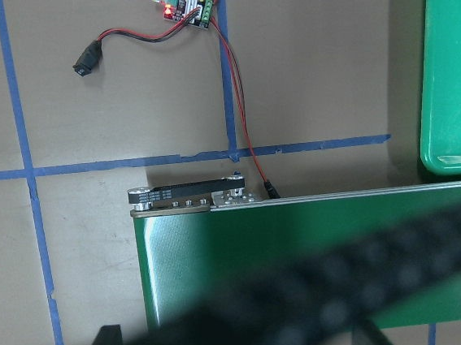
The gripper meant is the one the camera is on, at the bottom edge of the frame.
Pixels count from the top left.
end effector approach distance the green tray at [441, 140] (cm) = 29
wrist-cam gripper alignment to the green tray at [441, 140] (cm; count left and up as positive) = [-26, +9]
